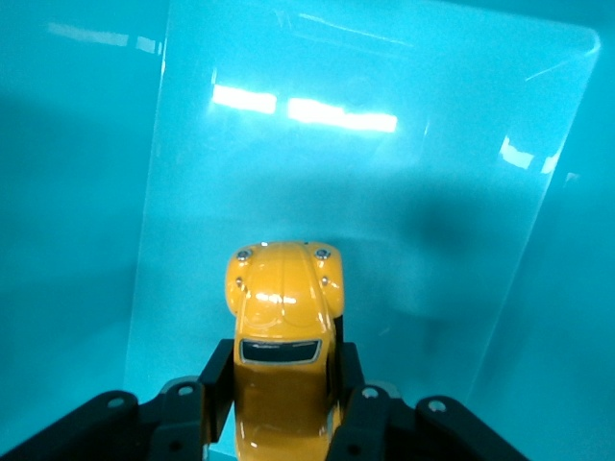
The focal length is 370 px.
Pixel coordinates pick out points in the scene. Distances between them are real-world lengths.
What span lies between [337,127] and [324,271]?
0.103 meters

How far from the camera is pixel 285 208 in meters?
0.227

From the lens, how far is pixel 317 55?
0.682 ft

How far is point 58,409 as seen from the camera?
211 mm

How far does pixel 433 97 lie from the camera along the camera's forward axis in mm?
202

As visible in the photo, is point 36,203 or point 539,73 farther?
point 539,73

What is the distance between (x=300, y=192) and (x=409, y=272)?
0.081 metres

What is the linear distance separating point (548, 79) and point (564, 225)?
0.250ft

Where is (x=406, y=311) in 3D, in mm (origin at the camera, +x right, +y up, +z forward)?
(59, -47, 226)

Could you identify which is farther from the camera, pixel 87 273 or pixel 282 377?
pixel 87 273

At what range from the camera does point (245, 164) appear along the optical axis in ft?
0.739

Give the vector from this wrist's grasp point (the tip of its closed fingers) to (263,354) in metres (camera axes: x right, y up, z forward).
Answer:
(-0.007, 0.019, -0.029)

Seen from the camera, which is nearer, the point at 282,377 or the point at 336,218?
the point at 282,377

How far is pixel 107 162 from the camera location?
0.650 feet

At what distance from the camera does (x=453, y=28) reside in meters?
0.194

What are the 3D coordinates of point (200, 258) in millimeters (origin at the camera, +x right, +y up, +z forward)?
(-71, -16, 240)

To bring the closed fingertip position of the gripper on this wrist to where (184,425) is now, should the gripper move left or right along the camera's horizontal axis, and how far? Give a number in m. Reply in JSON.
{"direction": "left", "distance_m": 0.022}

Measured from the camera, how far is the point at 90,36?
0.170 metres

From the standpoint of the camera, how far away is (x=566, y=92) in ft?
0.625

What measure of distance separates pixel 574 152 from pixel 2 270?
27.3 cm

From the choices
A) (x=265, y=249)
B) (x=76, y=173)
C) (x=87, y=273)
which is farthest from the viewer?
(x=87, y=273)

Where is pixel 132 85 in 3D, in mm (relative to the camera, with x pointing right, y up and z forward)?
(-97, 81, 201)

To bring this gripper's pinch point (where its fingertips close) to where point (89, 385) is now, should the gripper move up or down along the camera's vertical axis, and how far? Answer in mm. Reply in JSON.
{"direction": "down", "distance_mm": 31}

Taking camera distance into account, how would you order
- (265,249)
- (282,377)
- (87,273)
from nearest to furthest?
(282,377)
(265,249)
(87,273)

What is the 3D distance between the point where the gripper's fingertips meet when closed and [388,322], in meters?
0.088

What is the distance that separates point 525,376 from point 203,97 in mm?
232
